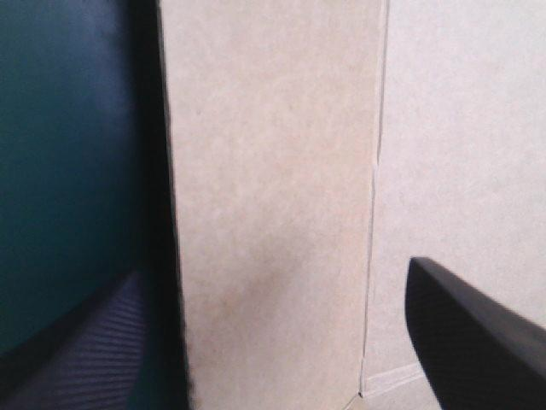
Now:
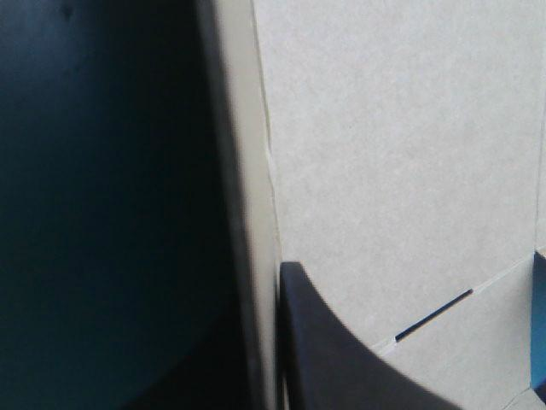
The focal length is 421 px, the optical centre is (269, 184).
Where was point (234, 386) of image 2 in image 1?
on the gripper
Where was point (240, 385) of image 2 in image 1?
on the gripper
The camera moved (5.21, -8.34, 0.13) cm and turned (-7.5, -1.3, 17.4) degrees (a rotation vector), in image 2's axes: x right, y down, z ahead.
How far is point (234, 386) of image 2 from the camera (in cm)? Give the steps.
In image 1: it moves with the camera, so can't triangulate
Depth ≈ 6.4 cm
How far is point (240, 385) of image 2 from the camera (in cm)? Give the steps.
In image 1: it moves with the camera, so can't triangulate
Depth ≈ 6.4 cm
